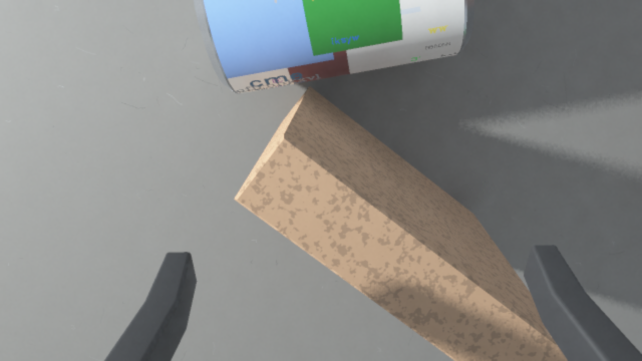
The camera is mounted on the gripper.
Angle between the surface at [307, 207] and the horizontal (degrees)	0
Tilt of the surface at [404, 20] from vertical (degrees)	60
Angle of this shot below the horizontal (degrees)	75
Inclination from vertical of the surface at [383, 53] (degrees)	36
